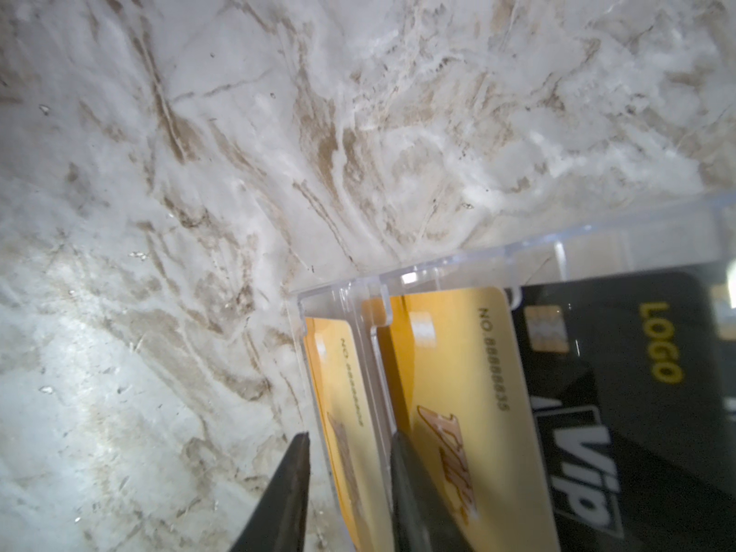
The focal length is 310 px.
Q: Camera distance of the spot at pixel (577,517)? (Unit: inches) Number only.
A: 3.2
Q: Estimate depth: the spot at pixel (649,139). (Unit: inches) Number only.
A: 6.9
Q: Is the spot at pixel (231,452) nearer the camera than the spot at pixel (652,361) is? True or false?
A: false
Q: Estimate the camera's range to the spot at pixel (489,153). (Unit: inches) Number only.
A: 6.1
